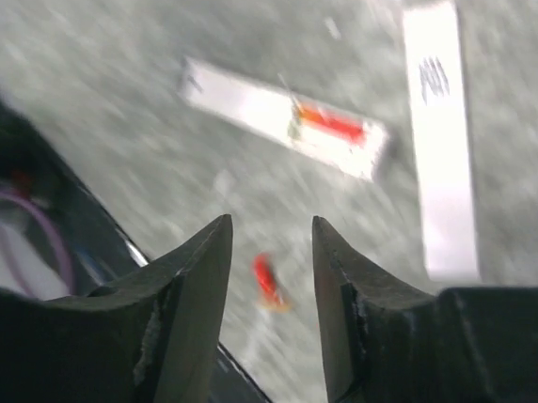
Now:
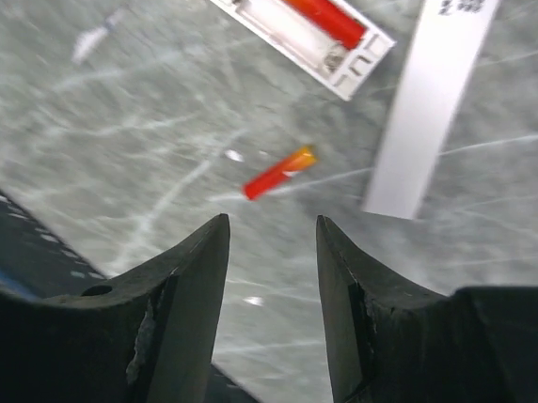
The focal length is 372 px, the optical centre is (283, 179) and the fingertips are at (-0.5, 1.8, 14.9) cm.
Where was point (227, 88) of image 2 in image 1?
[302, 194]
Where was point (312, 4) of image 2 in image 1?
[331, 121]
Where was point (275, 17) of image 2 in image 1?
[314, 139]
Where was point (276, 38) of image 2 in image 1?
[318, 150]
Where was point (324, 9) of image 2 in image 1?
[339, 122]
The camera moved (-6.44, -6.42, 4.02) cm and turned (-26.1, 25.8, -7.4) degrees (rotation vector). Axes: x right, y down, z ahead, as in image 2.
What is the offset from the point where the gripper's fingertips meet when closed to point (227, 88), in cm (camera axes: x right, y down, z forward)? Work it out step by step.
Same point in image 1: (302, 194)
Lens distortion: small
Without the rotation = (302, 194) rotated by (26.1, -25.8, 7.4) degrees = (127, -5)
Disparity in x = 127 - 227 = -100 px
Pixels from centre = 127 - 283 = -156 px
Depth = (focal length · move right - pixels from centre · move ahead) / disparity = (372 · (-6.44) - (-156) · 4.02) / (-100) = (-2395.68 - (-627.12)) / (-100) = -1768.56 / (-100) = 17.7 cm
Right of the camera = (x - centre x) · depth / focal length = (227 - 283) · 17.7 / 372 = -2.7 cm
Down from the camera = (y - centre y) · depth / focal length = (88 - 179) · 17.7 / 372 = -4.3 cm
Offset = (right, down, depth) - fingertips = (-2.7, -4.3, 17.7) - (-0.5, 1.8, 14.9) = (-2.2, -6.1, 2.8) cm
Between the fingers? no
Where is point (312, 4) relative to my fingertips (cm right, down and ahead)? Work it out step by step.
Same point in image 1: (331, 121)
Lens distortion: small
Without the rotation = (331, 121) rotated by (26.1, -25.8, 7.4) degrees = (171, -95)
Disparity in x = 171 - 312 = -141 px
Pixels from centre = 171 - 283 = -112 px
Depth = (focal length · move right - pixels from centre · move ahead) / disparity = (372 · (-6.44) - (-112) · 4.02) / (-141) = (-2395.68 - (-450.24)) / (-141) = -1945.44 / (-141) = 13.8 cm
Right of the camera = (x - centre x) · depth / focal length = (312 - 283) · 13.8 / 372 = 1.1 cm
Down from the camera = (y - centre y) · depth / focal length = (4 - 179) · 13.8 / 372 = -6.5 cm
Offset = (right, down, depth) - fingertips = (1.1, -6.5, 13.8) - (-0.5, 1.8, 14.9) = (1.6, -8.3, -1.1) cm
Between the fingers? no
